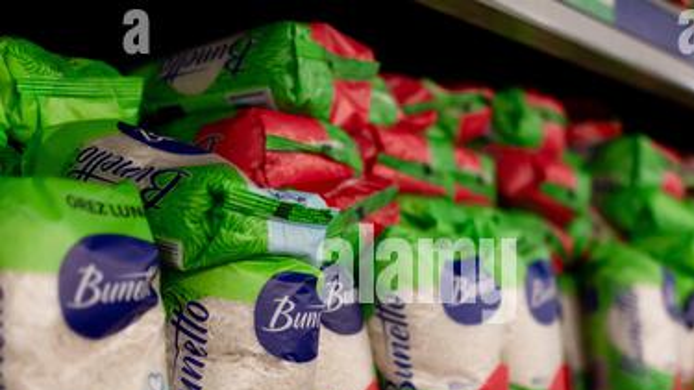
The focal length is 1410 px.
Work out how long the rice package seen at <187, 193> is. roughly 184 millimeters
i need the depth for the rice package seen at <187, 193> roughly 870 millimeters
